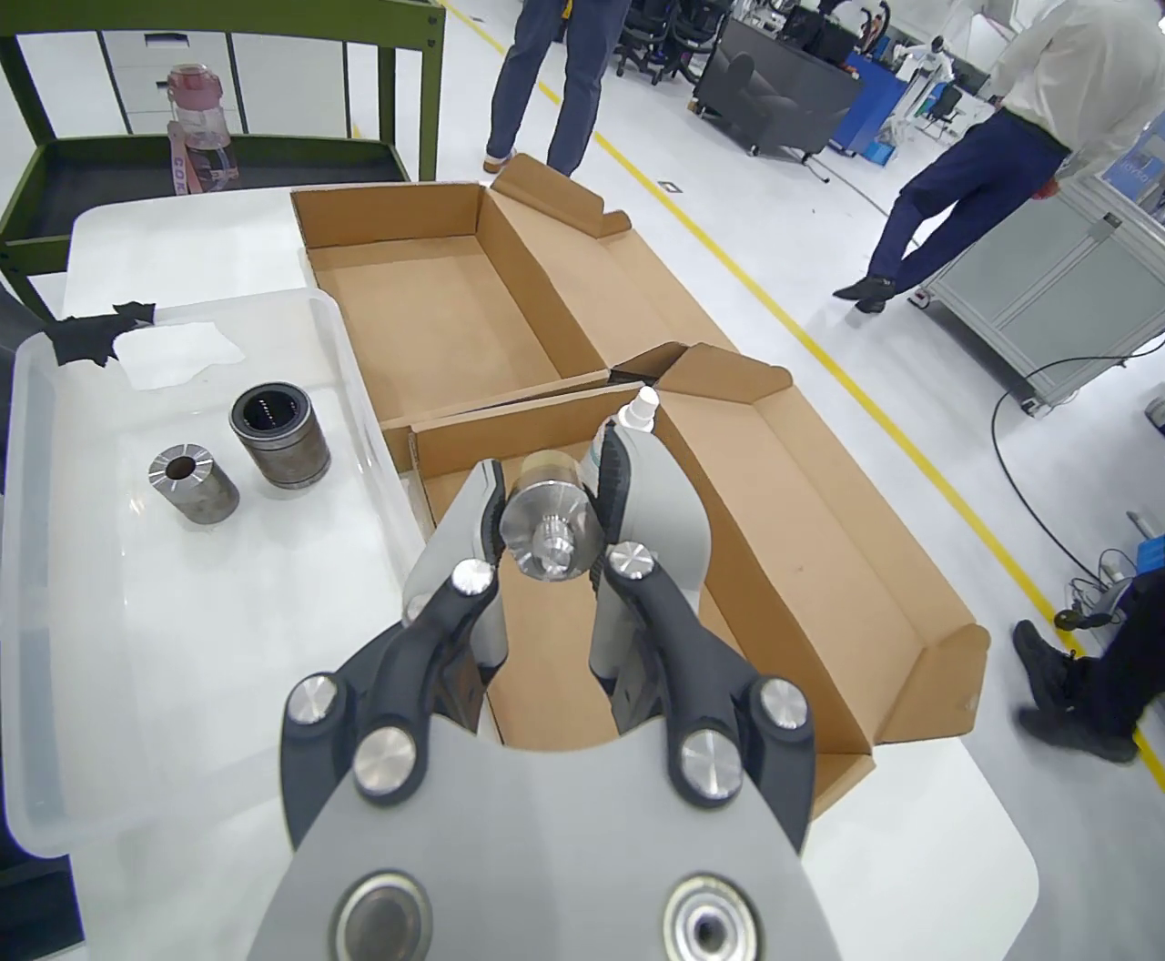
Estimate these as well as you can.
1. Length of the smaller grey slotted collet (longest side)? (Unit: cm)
6.0
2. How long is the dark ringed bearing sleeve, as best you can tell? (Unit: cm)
8.1
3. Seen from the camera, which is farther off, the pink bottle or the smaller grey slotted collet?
pink bottle
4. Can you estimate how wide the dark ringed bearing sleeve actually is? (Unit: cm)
5.2
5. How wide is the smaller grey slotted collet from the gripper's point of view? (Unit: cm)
3.9
